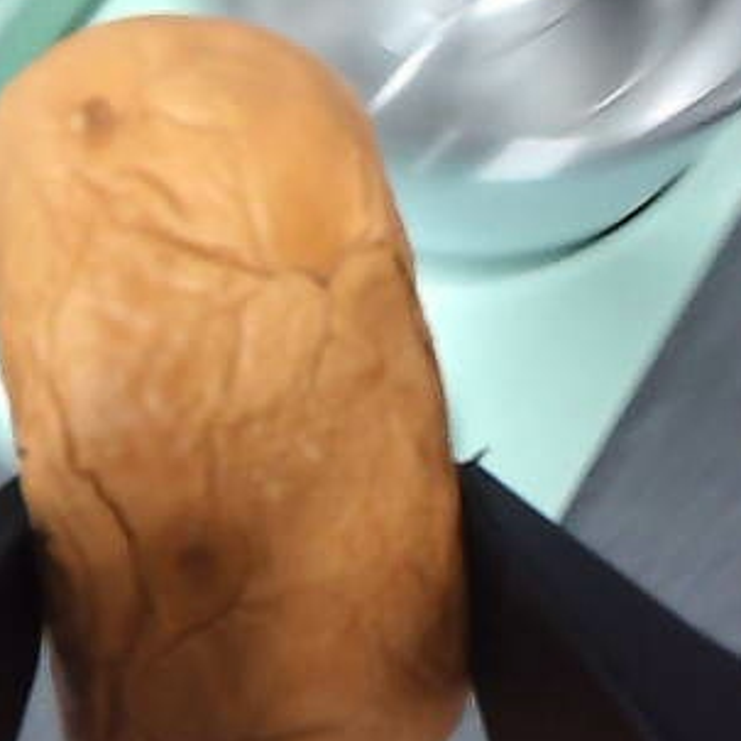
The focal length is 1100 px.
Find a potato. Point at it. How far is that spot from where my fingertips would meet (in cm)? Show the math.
Where the fingertips would meet: pixel (255, 503), depth ≈ 12.3 cm
Potato: pixel (221, 416), depth ≈ 10.3 cm
Forward = object depth - fingertip depth = 10.3 - 12.3 = -2.0 cm
Right of the fingertips ≈ -0.3 cm
Down from the fingertips ≈ -1.3 cm
Straight-line distance = √(forward² + right² + down²) = √((-2.0)² + (-0.3)² + (-1.3)²) = 2.4 cm
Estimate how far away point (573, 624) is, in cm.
8.6
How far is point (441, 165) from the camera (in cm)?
21.8
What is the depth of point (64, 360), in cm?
10.5
